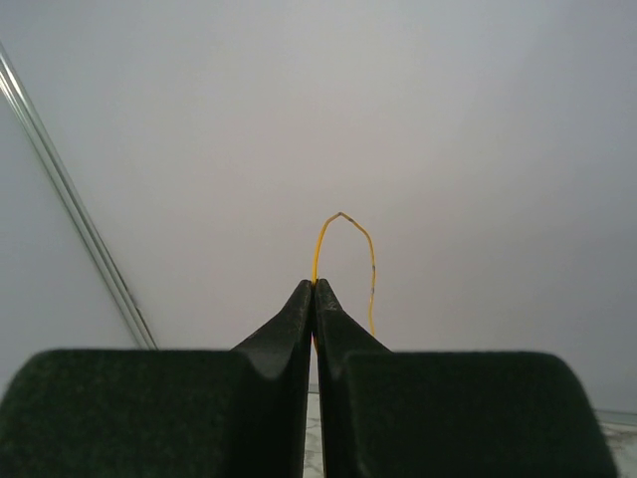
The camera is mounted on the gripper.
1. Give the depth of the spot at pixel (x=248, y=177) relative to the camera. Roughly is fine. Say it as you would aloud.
twenty-nine inches
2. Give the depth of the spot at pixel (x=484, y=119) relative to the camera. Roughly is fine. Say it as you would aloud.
twenty-two inches
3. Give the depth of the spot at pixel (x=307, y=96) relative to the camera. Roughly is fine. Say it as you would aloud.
twenty-five inches
